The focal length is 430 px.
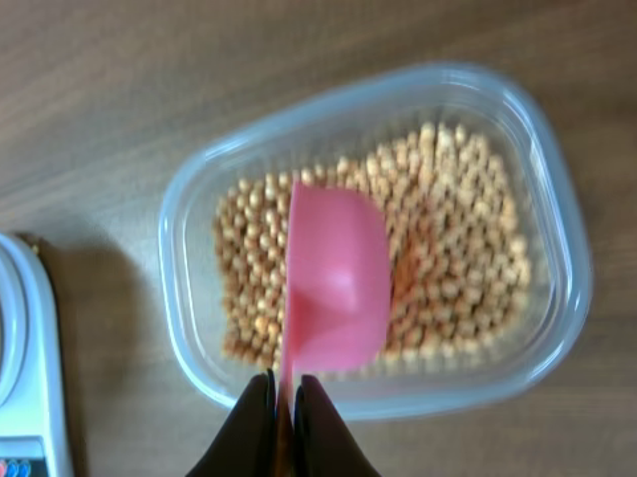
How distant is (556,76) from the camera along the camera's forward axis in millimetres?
205

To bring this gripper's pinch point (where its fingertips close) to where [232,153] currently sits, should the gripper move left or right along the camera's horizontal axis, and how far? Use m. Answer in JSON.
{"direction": "left", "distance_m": 0.030}

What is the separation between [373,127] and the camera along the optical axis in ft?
0.585

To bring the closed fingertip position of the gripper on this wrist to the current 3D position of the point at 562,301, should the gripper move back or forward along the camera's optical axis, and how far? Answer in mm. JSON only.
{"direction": "forward", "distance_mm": 43}

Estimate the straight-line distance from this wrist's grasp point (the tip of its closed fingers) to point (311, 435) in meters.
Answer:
0.029

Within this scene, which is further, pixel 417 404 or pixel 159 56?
pixel 159 56

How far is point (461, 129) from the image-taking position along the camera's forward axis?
175 mm

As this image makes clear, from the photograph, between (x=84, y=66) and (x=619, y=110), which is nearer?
(x=619, y=110)

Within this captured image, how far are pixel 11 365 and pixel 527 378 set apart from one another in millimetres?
315

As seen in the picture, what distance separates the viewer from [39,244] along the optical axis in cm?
33.0

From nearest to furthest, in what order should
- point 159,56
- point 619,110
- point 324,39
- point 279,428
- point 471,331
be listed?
point 279,428, point 471,331, point 619,110, point 324,39, point 159,56

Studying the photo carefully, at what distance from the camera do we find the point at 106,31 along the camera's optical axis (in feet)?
1.051

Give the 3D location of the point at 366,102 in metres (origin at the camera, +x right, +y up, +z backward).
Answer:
(0.018, 0.052, -0.165)

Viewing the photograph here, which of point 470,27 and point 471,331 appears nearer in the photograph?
point 471,331

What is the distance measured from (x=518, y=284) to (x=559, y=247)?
0.035 metres

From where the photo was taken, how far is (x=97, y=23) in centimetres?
32.5

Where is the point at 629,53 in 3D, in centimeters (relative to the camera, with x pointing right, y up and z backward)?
(13.5, 8.1, -19.6)

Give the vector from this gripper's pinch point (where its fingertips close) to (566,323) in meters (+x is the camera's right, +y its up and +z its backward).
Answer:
(0.083, 0.008, -0.042)

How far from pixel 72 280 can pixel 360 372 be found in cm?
24.8

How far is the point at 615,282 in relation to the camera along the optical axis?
0.626ft

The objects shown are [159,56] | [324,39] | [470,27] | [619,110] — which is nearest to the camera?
[619,110]

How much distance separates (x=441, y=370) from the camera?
160 millimetres

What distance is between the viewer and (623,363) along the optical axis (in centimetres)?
18.7

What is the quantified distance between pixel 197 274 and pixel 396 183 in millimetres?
101

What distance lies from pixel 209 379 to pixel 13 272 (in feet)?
0.694

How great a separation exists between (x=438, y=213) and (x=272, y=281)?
0.269ft

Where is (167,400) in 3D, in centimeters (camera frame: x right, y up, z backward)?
(-9.8, -10.5, -27.1)
